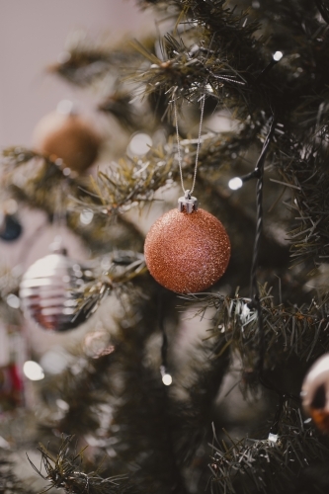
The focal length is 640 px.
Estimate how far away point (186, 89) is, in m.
0.41
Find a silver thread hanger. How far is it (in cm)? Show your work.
Position in the image: (188, 198)
Edges: (187, 211), (202, 96)
Apparent span = √((202 - 187)² + (211 - 96)²) = 116 px
Physical span ≈ 7.8 cm
Depth = focal length × physical span / apparent span = 640 × 7.8 / 116 = 43.0 cm
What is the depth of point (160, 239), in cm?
42.3
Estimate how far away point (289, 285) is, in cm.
54.0
